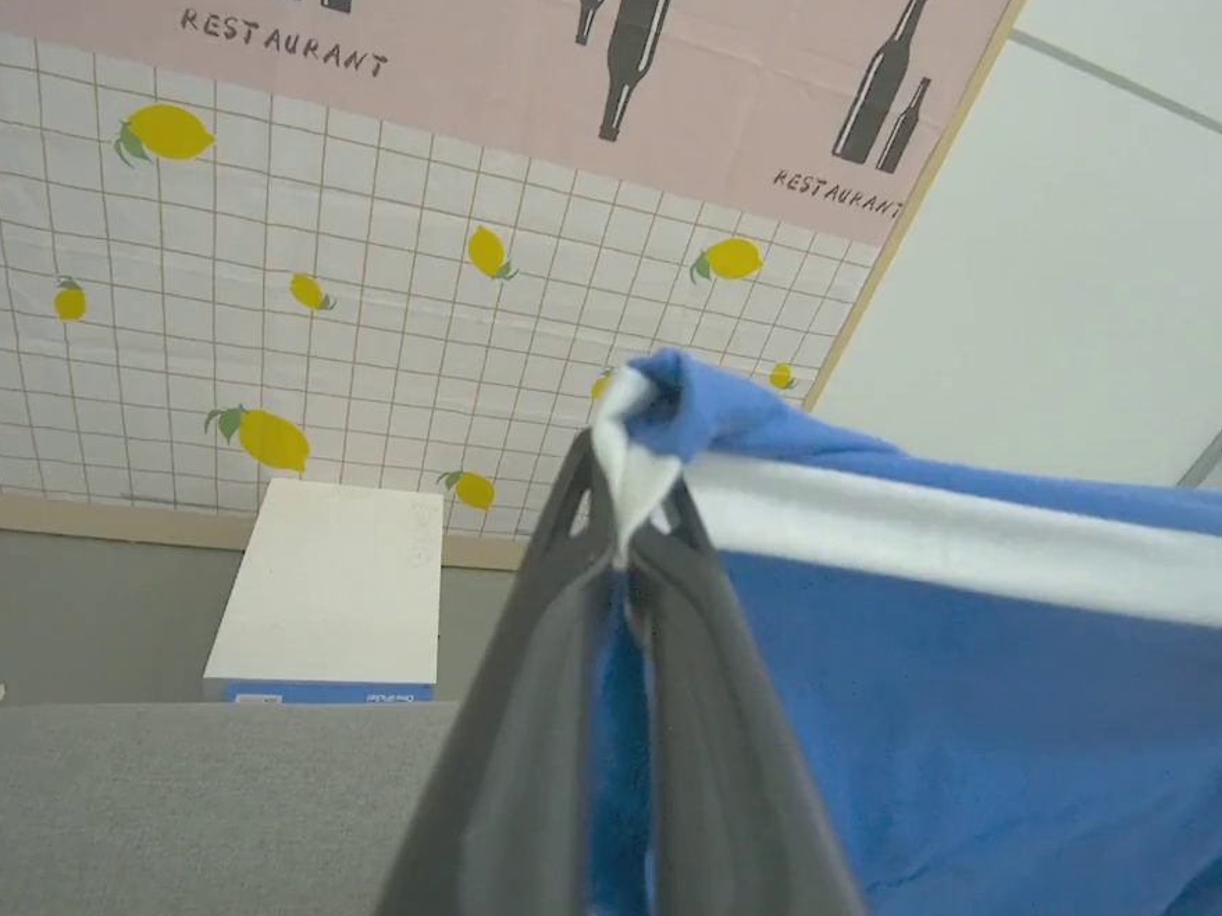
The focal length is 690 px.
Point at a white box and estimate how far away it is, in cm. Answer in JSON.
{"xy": [334, 592], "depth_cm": 76.9}
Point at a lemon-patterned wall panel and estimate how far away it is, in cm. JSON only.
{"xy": [123, 313], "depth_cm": 72.4}
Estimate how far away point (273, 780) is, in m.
0.39
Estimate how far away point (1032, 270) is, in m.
1.13
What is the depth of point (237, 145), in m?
0.65
